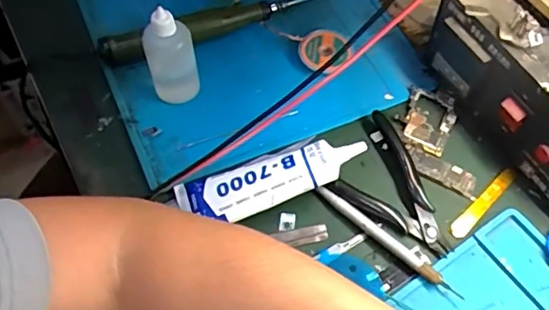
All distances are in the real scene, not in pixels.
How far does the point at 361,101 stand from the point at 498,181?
0.404 ft

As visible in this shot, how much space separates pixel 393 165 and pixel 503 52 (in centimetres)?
11.2

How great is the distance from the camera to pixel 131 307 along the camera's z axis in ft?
0.991

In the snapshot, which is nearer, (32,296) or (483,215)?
(32,296)

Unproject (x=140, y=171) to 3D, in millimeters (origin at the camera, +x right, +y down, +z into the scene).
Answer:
(-100, 13, 418)

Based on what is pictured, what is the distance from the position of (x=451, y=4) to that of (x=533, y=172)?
0.453ft

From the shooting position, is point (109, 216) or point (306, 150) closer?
point (109, 216)

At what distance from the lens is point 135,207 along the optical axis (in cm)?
32.4

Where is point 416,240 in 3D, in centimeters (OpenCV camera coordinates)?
(10.0, 6.0, 37.9)

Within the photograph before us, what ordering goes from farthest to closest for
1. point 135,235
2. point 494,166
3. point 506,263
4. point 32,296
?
point 494,166
point 506,263
point 135,235
point 32,296

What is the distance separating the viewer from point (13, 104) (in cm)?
120.2

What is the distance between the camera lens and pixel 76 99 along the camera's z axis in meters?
0.449

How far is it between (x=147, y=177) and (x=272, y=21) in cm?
16.6

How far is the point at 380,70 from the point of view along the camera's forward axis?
0.451 meters

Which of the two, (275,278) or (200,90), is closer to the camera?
(275,278)

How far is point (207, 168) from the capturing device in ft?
1.326

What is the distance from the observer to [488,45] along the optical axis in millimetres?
376

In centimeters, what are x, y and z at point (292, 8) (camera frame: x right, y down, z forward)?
(1.6, -13.0, 48.8)

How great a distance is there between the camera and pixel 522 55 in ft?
1.174

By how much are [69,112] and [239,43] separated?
0.147 meters

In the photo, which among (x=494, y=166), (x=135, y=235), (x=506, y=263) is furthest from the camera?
(x=494, y=166)

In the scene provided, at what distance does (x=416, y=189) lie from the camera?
15.79 inches

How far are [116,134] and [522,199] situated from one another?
1.034 ft
